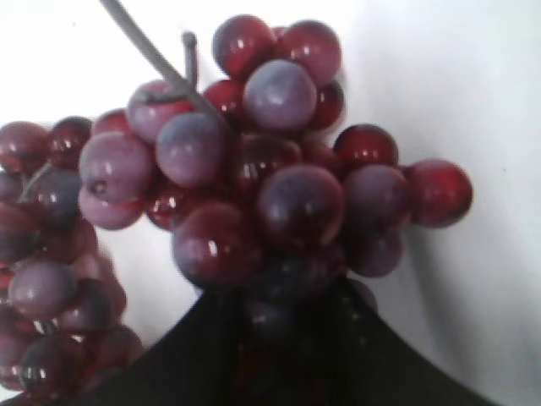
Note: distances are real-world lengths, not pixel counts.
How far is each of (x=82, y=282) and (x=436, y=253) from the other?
11.2cm

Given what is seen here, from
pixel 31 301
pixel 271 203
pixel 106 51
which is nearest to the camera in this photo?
pixel 271 203

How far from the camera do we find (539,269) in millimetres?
131

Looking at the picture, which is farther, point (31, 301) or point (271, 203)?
point (31, 301)

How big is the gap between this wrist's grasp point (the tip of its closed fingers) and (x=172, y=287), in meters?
0.044

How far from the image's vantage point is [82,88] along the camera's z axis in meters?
0.144

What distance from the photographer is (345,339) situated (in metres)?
0.086

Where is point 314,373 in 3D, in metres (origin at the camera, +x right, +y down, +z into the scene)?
(0.011, 0.046, 0.104)

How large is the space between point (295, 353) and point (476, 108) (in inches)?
3.60

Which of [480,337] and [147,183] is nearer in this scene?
[147,183]

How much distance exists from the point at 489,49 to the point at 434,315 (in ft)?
0.279

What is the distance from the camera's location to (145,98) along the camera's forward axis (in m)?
0.106

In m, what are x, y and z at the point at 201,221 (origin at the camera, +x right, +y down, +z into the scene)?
(-0.015, 0.007, 0.091)

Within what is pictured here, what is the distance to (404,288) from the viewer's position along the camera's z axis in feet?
0.445

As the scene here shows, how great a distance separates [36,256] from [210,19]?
0.091 metres

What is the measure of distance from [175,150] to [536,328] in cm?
12.4

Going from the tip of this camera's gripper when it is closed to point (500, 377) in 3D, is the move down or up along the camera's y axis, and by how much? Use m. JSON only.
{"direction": "down", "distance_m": 0.025}

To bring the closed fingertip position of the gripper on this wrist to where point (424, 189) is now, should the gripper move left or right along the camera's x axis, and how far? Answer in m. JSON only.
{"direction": "right", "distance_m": 0.037}

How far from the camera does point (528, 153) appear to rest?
0.129 metres

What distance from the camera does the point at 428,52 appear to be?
0.428 ft

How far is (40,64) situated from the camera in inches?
5.70

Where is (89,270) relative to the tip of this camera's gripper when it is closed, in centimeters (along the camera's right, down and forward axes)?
(-6.2, -0.9, 1.6)

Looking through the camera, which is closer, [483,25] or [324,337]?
[324,337]

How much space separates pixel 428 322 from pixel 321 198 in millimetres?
75

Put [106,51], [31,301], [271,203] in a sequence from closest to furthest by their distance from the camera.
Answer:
[271,203], [31,301], [106,51]

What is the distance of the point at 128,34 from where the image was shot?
0.450 ft

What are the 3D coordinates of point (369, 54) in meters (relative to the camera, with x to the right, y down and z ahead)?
(0.031, -0.043, 0.132)
